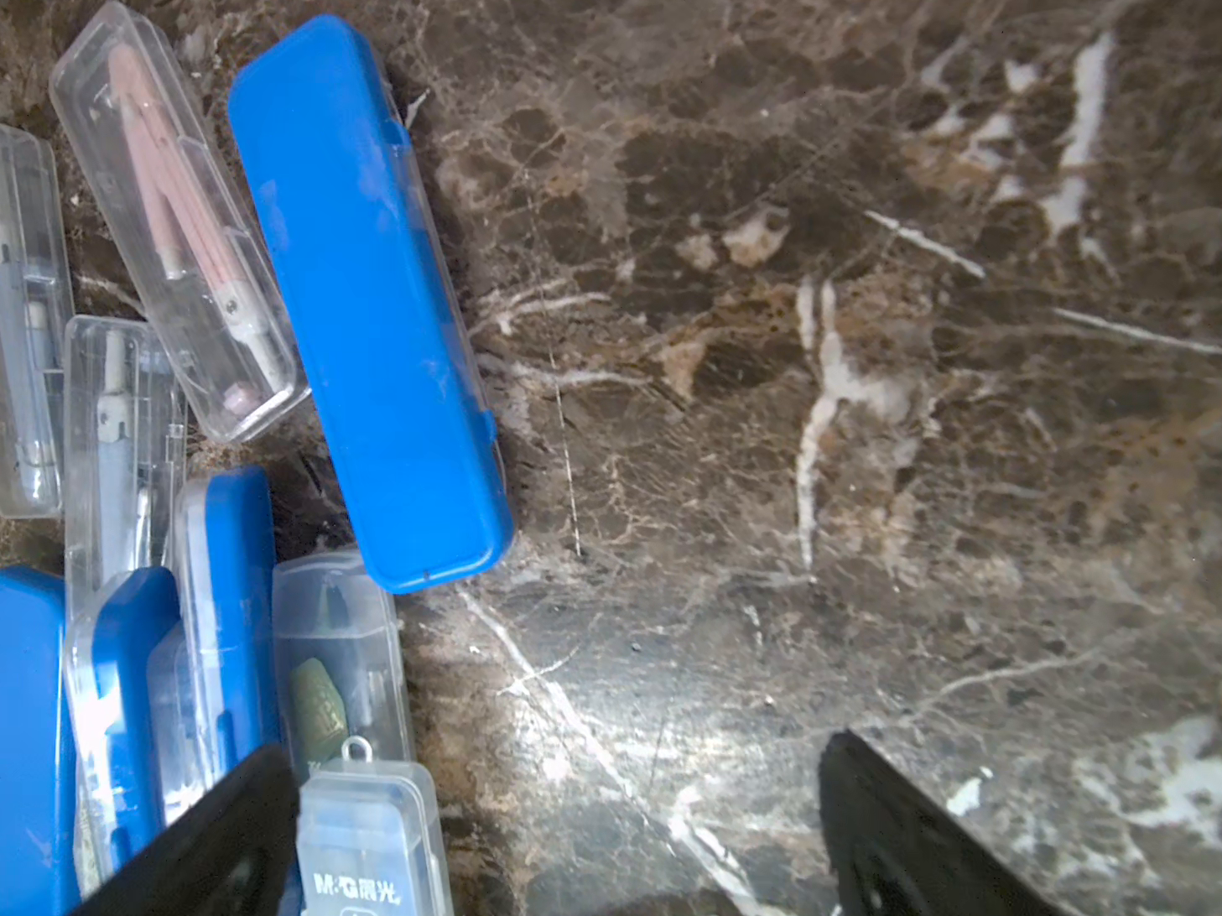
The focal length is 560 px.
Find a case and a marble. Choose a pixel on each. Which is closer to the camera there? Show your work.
Case: at (129, 114), depth ≈ 19.4 cm
Marble: at (906, 236), depth ≈ 13.8 cm
Depths: 13.8 < 19.4
Closer to the camera: marble
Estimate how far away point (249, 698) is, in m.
0.164
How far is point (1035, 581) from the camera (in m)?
0.137
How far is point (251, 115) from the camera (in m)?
0.172
